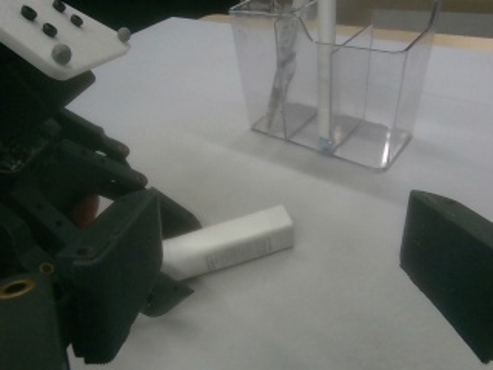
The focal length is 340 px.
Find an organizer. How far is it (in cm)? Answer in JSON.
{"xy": [333, 56], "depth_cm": 20.7}
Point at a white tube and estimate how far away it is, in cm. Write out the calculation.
Pixel: (254, 235)
Endpoints: (221, 224), (232, 264)
Apparent span = √((232 - 221)² + (264 - 224)²) = 41 px
Physical span ≈ 2.4 cm
Depth = focal length × physical span / apparent span = 340 × 2.4 / 41 = 19.9 cm
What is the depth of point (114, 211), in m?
0.081
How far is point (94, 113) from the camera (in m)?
0.375
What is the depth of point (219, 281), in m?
0.191
